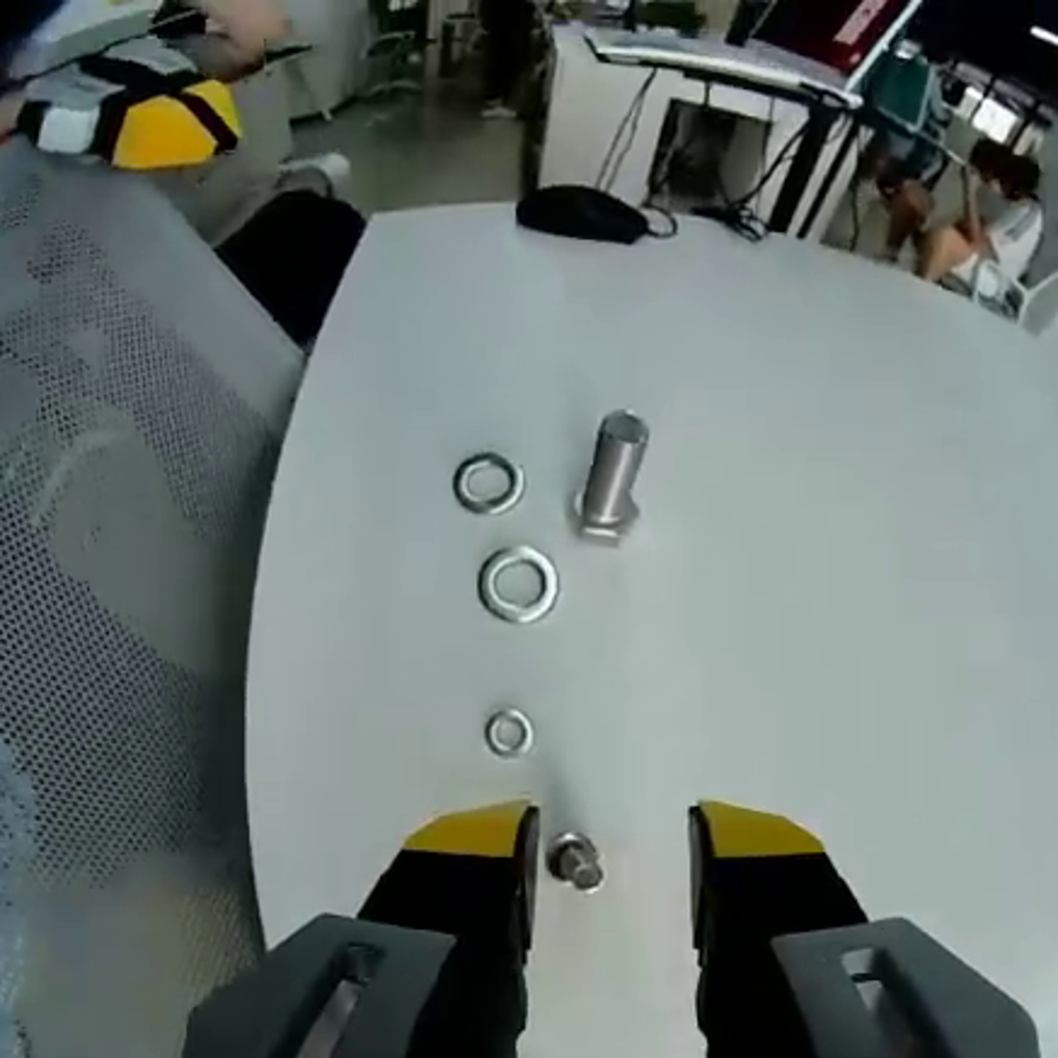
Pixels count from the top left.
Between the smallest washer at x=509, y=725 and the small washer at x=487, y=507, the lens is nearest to the smallest washer.
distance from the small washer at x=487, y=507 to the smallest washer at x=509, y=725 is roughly 10.3 cm
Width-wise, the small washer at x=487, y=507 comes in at 3.5 cm.
